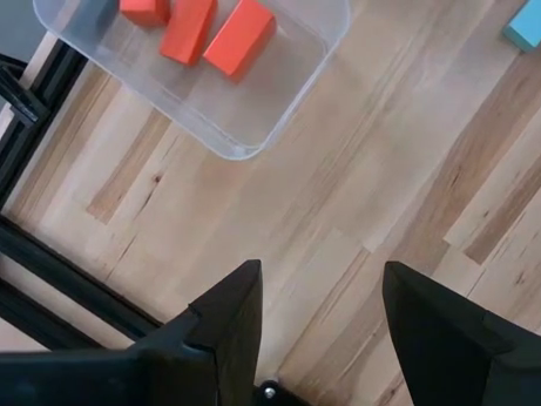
**Question:** Looking from the camera, should the label 'the light blue block at (532, 22) is on the left of the red-orange block at (247, 31)' be rejected?
**Answer:** yes

**Question:** If the arm must grab whichever item is horizontally nearer the right edge of the image, which does it take, the light blue block at (532, 22) or the red-orange block at (247, 31)?
**Answer:** the light blue block

